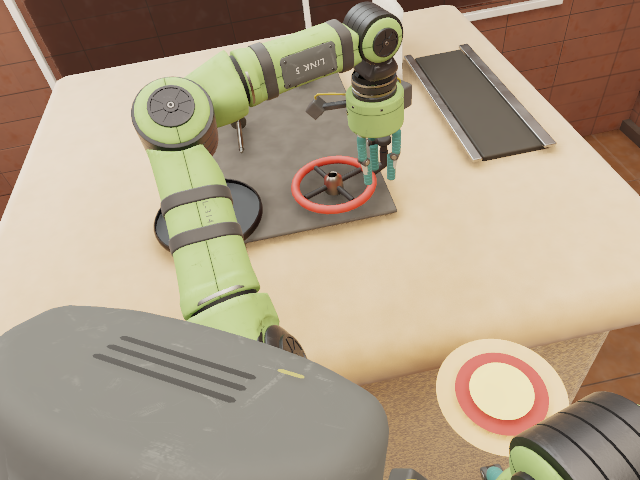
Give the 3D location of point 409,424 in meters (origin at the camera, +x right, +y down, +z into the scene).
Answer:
(0.190, 0.392, 1.076)

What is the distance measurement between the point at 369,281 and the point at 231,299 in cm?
36.4

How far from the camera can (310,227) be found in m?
0.90

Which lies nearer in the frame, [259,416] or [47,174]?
[259,416]

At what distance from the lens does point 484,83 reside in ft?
3.85

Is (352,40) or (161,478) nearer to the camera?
(161,478)

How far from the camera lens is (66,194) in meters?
1.07

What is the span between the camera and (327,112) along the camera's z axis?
1155 millimetres

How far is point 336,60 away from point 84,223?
2.098 feet

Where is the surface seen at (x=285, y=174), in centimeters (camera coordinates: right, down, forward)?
(-6.9, -13.1, 101.4)

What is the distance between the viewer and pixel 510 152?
99.3cm

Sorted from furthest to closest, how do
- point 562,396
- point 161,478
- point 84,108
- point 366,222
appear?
point 84,108
point 366,222
point 562,396
point 161,478

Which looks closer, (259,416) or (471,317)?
(259,416)

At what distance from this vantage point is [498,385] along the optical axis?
0.62 meters

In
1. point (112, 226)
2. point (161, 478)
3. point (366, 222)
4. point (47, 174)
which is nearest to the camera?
point (161, 478)

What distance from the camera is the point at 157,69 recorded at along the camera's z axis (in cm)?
143.9

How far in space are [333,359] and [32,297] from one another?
0.54 m

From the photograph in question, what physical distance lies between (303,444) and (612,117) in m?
3.14

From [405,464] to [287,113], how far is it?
0.89m

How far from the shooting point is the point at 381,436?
0.19 meters

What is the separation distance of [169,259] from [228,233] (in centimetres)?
41.0

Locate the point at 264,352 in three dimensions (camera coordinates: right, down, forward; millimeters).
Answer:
(-24, 50, 223)

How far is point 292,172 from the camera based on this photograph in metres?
1.02
